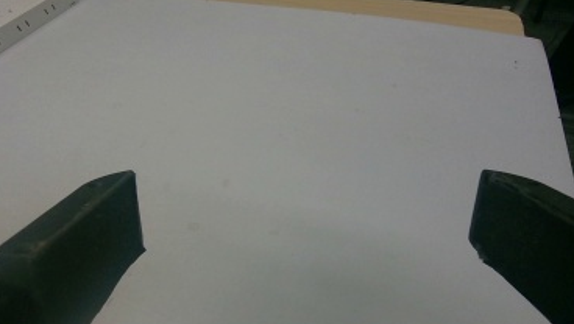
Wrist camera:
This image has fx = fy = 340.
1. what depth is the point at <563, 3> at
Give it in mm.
roughly 1654 millimeters
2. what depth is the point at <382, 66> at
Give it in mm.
roughly 349 millimeters
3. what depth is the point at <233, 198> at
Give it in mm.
roughly 250 millimeters
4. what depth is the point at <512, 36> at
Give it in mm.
roughly 373 millimeters
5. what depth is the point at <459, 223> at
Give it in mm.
roughly 233 millimeters
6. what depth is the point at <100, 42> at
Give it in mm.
roughly 401 millimeters
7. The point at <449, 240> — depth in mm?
roughly 225 millimeters
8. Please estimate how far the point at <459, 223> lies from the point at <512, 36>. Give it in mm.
roughly 259 millimeters
